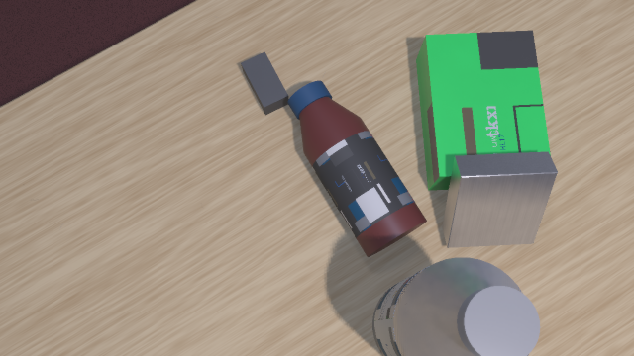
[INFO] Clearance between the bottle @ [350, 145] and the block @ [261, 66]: 0.7 centimeters
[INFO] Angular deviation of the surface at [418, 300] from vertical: 27 degrees
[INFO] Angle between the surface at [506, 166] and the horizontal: 32 degrees
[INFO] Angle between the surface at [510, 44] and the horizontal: 0 degrees
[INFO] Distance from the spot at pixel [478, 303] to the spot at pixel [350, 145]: 19.2 centimeters
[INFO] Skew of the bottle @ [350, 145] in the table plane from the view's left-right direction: 59 degrees
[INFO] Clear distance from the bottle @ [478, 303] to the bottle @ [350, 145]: 2.6 centimeters
